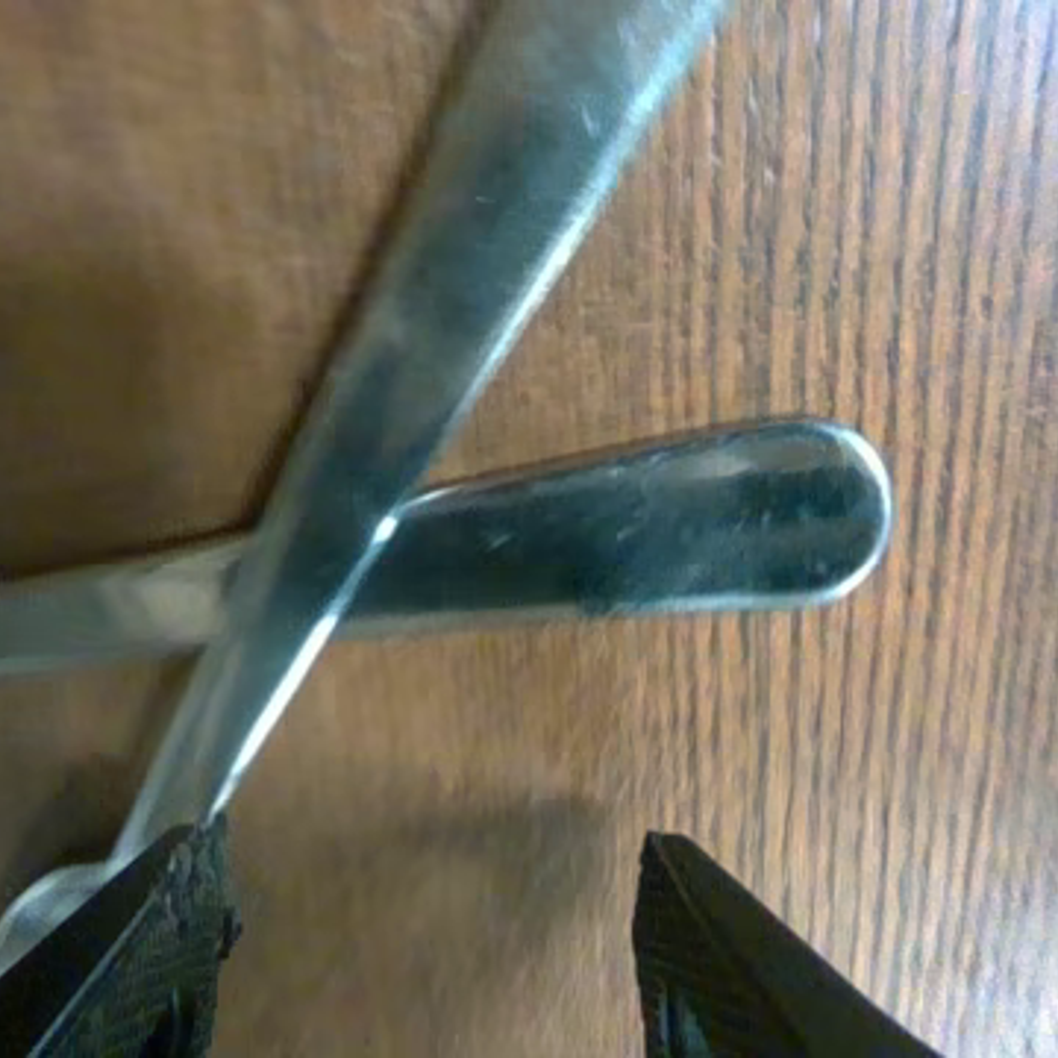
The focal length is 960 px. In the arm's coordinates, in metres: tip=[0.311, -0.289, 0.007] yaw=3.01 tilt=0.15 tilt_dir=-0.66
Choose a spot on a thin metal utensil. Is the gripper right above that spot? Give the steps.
Thin metal utensil: at (583, 60)
Where the gripper would land: (435, 794)
Gap right in the picture ≈ 0.011 m
Gap up in the picture ≈ 0.075 m
Picture right, in the arm's axes = (cos(yaw), sin(yaw)) = (cos(3.01), sin(3.01)) = (-0.991, 0.131)
Picture up, in the arm's axes = (-sin(yaw), cos(yaw)) = (-0.131, -0.991)
Move = gap right × picture right + gap up × picture up = 0.011 × (-0.991, 0.131) + 0.075 × (-0.131, -0.991) = (-0.021, -0.073) m
New position = tip + move = (0.311, -0.289) + (-0.021, -0.073) = (0.290, -0.362) m
Distance to move = √((-0.021)² + (-0.073)²) = 0.076 m
Lined up (within 0.02 m)? 0.076 ≥ 0.02, so no
